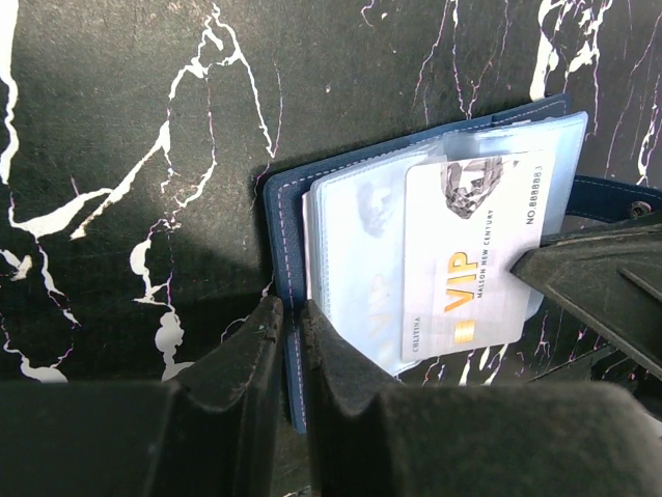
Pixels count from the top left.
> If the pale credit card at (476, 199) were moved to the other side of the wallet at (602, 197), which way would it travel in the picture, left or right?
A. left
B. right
B
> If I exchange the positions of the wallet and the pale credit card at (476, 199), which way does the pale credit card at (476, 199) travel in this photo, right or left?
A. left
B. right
B
